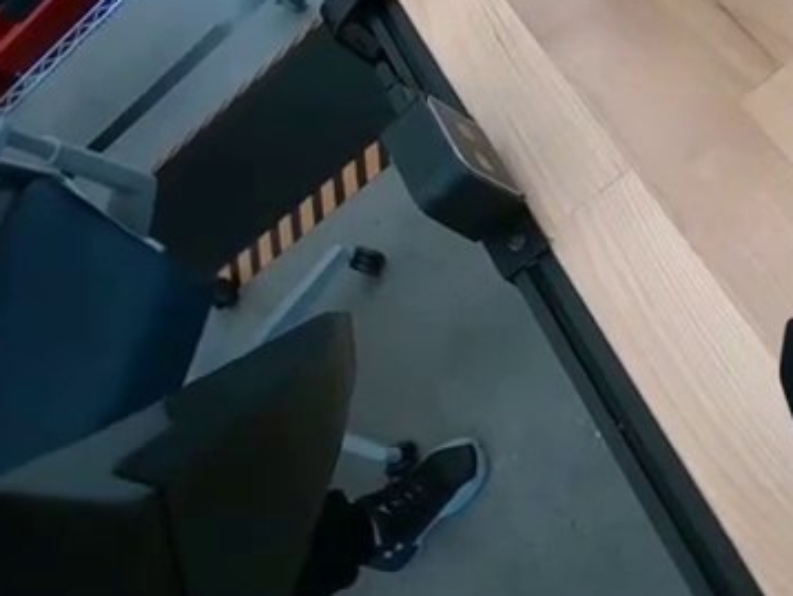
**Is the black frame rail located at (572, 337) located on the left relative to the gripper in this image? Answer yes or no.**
no

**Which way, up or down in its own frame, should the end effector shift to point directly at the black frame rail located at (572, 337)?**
down

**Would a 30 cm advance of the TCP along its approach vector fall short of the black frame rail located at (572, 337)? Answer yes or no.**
no

